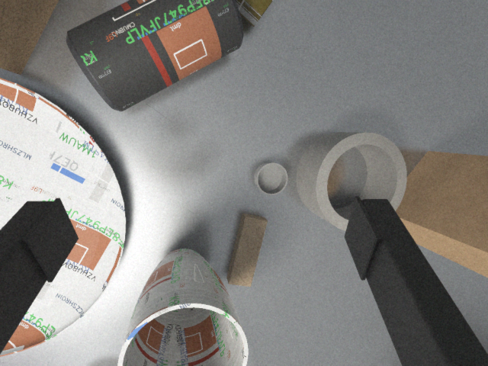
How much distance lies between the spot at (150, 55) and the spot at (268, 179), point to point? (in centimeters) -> 16.2
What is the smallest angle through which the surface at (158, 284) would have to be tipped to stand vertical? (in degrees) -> 4
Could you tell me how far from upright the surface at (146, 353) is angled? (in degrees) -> 5
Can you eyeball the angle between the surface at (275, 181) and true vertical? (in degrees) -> 89
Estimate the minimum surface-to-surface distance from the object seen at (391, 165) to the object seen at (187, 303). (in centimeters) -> 11.3
